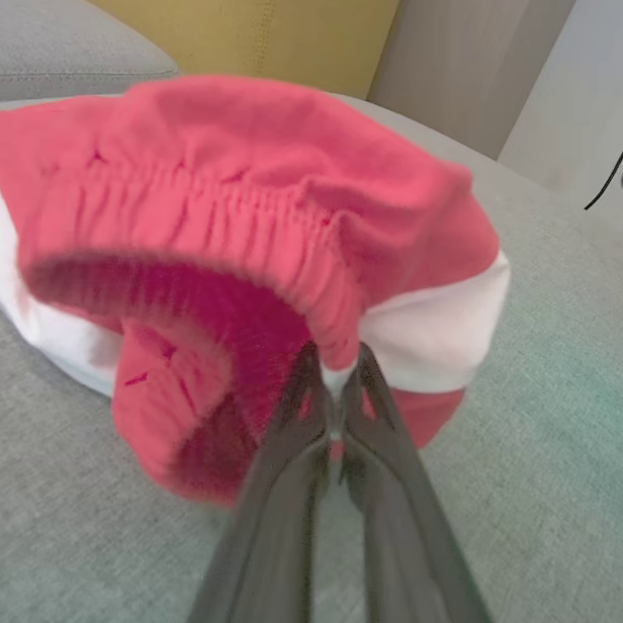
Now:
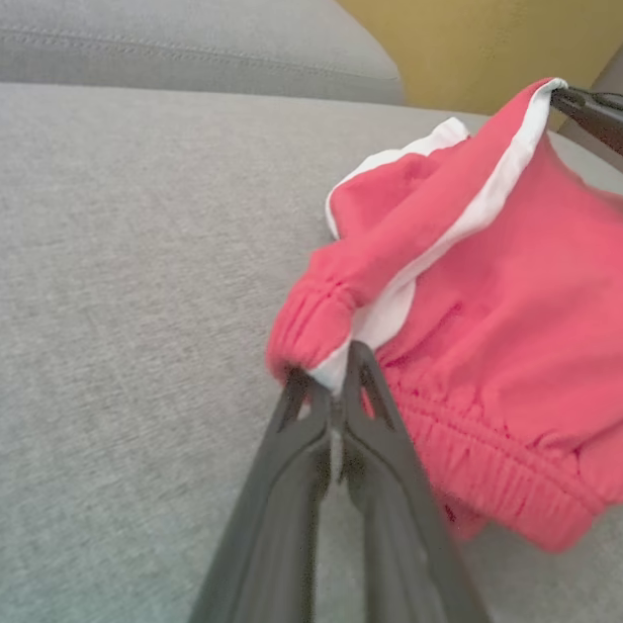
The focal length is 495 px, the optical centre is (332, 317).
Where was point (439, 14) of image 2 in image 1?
[203, 1]
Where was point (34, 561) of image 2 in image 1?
out of view
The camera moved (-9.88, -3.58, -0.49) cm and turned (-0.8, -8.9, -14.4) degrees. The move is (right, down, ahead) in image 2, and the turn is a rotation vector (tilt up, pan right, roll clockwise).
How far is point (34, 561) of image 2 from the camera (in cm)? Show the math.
Match in image 1: out of view, so can't triangulate
Depth by eye ≈ 9.7 cm
